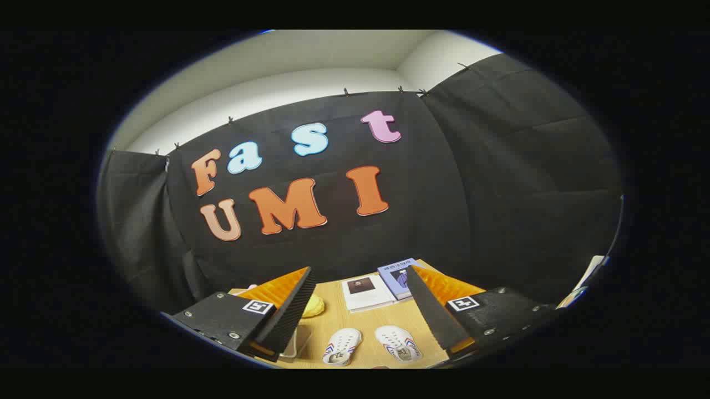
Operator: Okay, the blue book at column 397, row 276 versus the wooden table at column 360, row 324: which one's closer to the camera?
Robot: the wooden table
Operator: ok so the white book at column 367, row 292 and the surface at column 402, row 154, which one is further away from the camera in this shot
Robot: the surface at column 402, row 154
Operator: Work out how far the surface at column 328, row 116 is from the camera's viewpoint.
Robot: 862mm
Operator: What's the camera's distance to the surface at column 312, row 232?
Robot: 843mm
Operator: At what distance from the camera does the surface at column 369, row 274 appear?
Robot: 775mm
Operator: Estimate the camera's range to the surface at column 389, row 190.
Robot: 852mm
